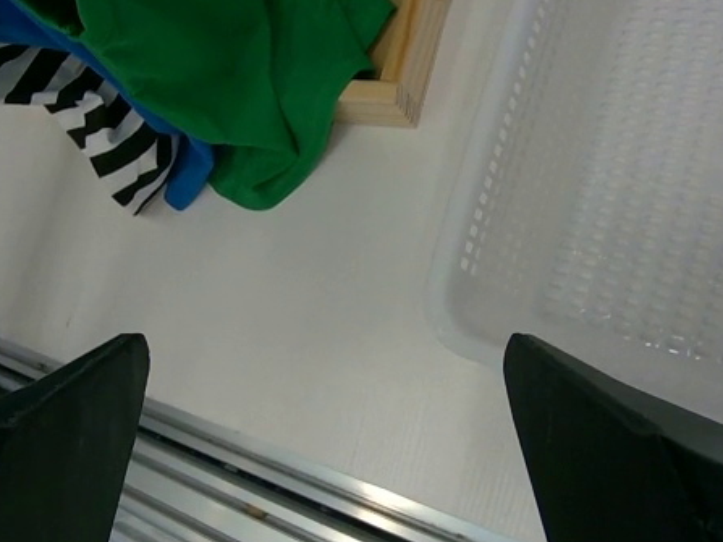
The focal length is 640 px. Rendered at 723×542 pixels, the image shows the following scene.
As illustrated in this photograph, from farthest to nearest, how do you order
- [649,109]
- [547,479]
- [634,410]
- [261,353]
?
[261,353] > [649,109] > [547,479] > [634,410]

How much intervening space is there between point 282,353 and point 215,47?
0.247 m

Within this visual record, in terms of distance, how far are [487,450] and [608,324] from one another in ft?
0.386

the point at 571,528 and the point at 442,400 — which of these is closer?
the point at 571,528

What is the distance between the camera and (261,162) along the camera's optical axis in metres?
0.543

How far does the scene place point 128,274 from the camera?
0.618 metres

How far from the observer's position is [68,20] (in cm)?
36.2

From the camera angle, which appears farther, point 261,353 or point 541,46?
point 261,353

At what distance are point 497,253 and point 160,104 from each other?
0.867 feet

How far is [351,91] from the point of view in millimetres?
490

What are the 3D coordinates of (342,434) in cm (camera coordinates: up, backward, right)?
(-12.5, -48.7, -1.5)

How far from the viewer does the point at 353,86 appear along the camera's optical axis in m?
0.490

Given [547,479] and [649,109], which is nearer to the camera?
[547,479]

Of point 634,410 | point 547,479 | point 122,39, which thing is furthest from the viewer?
point 122,39

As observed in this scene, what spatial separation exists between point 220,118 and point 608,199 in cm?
29.4

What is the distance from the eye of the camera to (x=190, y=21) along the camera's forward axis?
440 mm

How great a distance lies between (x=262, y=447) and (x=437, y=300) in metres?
0.230

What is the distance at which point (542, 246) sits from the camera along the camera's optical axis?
1.455 ft

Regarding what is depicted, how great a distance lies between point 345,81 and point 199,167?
0.162 m

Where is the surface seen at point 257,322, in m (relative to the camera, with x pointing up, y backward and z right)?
(-0.044, -0.541, -0.089)

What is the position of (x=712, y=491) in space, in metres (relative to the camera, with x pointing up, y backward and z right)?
(-0.024, -0.071, 0.038)

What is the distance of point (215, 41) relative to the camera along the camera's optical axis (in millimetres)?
468

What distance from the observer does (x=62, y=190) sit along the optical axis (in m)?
0.688
